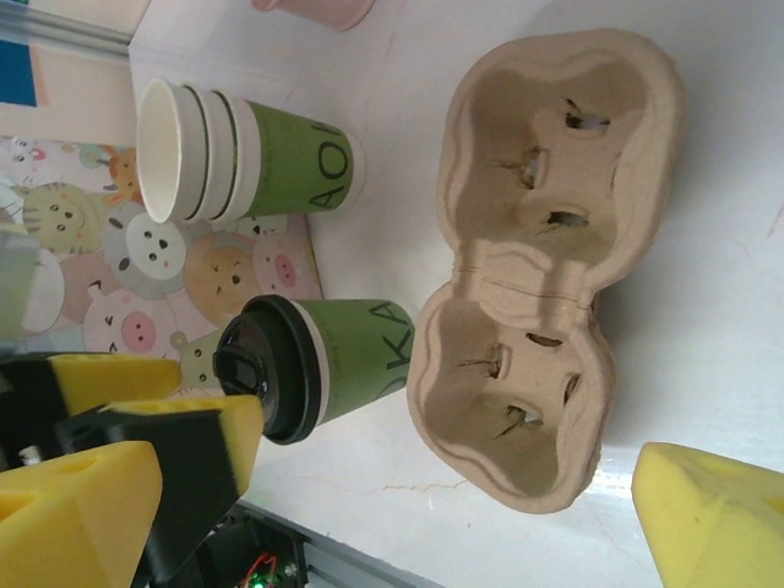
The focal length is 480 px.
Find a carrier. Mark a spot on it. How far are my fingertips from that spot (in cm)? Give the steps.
Where the fingertips would meet: at (396, 466), depth ≈ 9.4 cm
Carrier: at (539, 257), depth ≈ 21.0 cm
Forward = object depth - fingertip depth = 21.0 - 9.4 = 11.6 cm
Right of the fingertips ≈ 6.4 cm
Down from the fingertips ≈ -4.9 cm
Distance = sqrt(forward^2 + right^2 + down^2) = sqrt(11.6^2 + 6.4^2 + (-4.9)^2) = 14.1 cm
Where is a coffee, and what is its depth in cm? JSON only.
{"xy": [331, 361], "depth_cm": 26.7}
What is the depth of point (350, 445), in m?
0.42
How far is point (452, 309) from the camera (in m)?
0.26
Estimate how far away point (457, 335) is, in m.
0.26
